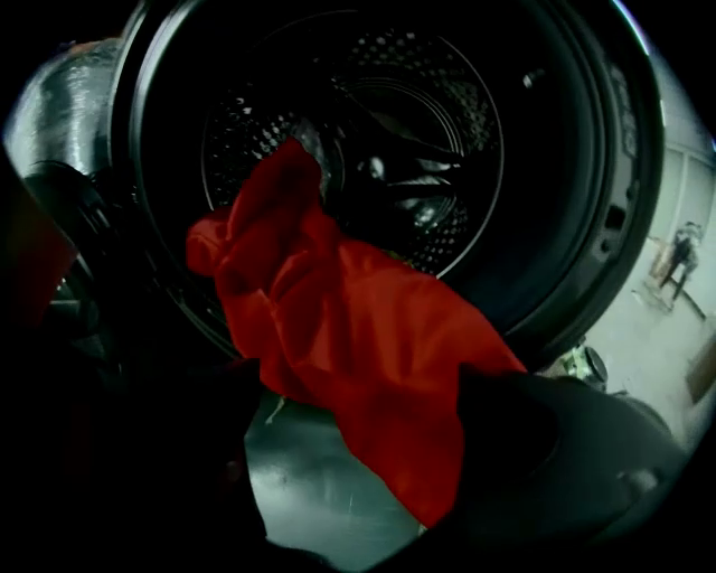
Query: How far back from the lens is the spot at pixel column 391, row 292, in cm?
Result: 13.2
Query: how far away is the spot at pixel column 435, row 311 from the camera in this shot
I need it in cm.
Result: 11.4
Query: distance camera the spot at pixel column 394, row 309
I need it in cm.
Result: 12.7
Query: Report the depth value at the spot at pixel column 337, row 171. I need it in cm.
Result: 41.4
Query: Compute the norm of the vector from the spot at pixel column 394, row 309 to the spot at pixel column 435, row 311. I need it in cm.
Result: 3.1
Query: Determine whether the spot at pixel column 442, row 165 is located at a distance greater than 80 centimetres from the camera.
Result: No
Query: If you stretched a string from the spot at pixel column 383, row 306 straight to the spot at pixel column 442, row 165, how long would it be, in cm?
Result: 42.2
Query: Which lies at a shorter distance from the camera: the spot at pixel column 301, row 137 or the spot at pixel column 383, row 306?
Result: spot at pixel column 383, row 306
